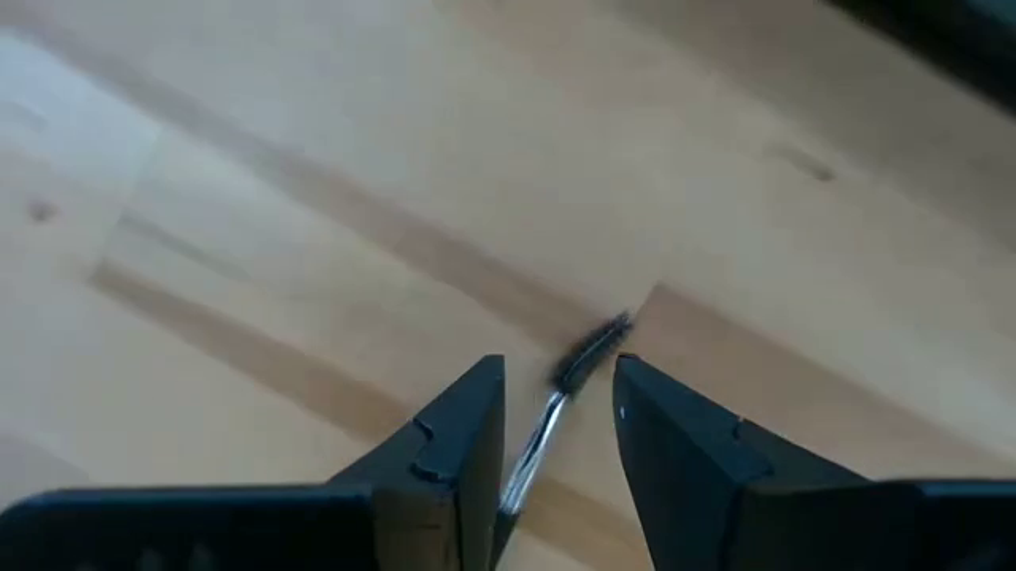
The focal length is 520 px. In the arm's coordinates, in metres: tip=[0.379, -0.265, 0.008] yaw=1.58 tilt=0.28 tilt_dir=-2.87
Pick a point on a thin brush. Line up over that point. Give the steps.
Thin brush: pixel (586, 357)
Spot straight below the gripper: (568, 364)
Error right in the picture ≈ 0.004 m
Error up in the picture ≈ 0.002 m
Picture right, in the arm's axes = (cos(yaw), sin(yaw)) = (cos(1.58), sin(1.58)) = (-0.009, 1.000)
Picture up, in the arm's axes = (-sin(yaw), cos(yaw)) = (-1.000, -0.009)
Move = error right × picture right + error up × picture up = 0.004 × (-0.009, 1.000) + 0.002 × (-1.000, -0.009) = (-0.002, 0.004) m
Goal = tip + move = (0.379, -0.265) + (-0.002, 0.004) = (0.377, -0.261) m
Distance to move = √((-0.002)² + 0.004²) = 0.004 m
Already lined up (within 0.02 m)? 0.004 < 0.02, so yes
